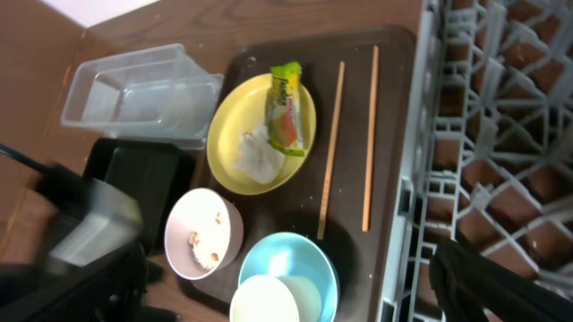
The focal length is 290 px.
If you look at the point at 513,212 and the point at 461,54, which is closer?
the point at 513,212

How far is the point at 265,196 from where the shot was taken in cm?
40.4

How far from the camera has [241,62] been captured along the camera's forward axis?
496 millimetres

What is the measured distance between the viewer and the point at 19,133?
0.789 m

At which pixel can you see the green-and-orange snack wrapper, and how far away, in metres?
[286, 106], 0.393 metres

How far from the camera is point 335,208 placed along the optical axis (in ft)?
1.148

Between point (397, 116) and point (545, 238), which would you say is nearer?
point (545, 238)

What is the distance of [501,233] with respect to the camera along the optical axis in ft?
0.862

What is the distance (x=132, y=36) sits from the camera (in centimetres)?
72.9

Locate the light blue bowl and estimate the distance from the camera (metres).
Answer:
(304,259), 0.337 metres

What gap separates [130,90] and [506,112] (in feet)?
2.215

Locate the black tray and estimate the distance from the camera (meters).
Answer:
(147, 174), 0.544 meters

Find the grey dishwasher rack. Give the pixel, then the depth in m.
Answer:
(414,179), 0.242 m

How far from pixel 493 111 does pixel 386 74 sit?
0.410 ft

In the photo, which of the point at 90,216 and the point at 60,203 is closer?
the point at 90,216

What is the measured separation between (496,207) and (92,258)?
33.3 cm

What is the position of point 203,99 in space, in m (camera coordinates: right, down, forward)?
(-0.135, -0.101, 0.488)

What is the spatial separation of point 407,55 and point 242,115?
0.248 metres

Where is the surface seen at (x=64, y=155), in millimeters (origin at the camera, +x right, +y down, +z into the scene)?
(-555, -11, 729)

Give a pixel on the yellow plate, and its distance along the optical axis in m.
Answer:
(235, 121), 0.460 m

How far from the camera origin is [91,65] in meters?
0.571

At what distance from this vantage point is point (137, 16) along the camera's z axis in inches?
29.34

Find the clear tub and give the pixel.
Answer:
(134,98)
